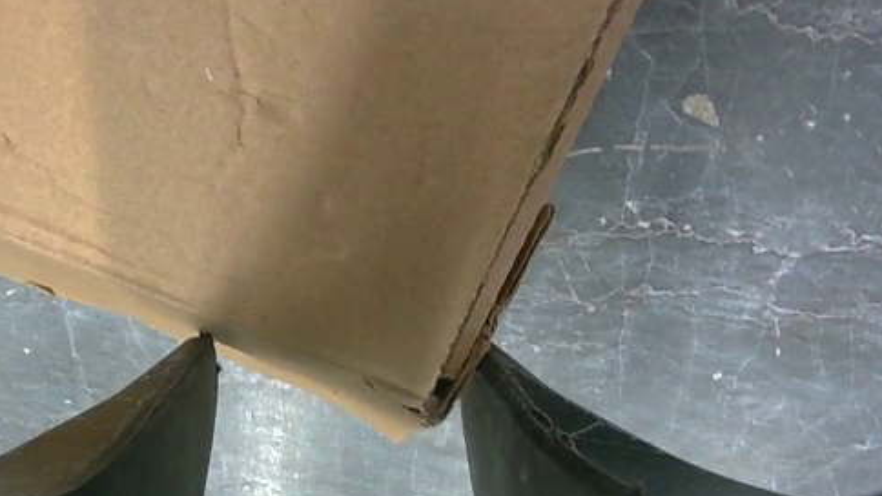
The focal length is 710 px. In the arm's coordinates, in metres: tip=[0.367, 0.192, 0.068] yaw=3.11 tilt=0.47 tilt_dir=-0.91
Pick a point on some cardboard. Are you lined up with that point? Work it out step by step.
Cardboard: pixel (248, 88)
Going straight down, the gripper lands at: (335, 354)
Error right in the image ≈ -0.016 m
Error up in the image ≈ 0.055 m
Image right, in the arm's axes = (cos(yaw), sin(yaw)) = (cos(3.11), sin(3.11)) = (-1.000, 0.032)
Image up, in the arm's axes = (-sin(yaw), cos(yaw)) = (-0.032, -1.000)
Move = error right · image right + error up · image up = -0.016 · (-1.000, 0.032) + 0.055 · (-0.032, -1.000) = (0.014, -0.056) m
Goal = tip + move = (0.367, 0.192) + (0.014, -0.056) = (0.381, 0.136) m
Length of the move = √(0.014² + (-0.056)²) = 0.058 m
Lined up (within 0.02 m)? 0.058 ≥ 0.02, so no
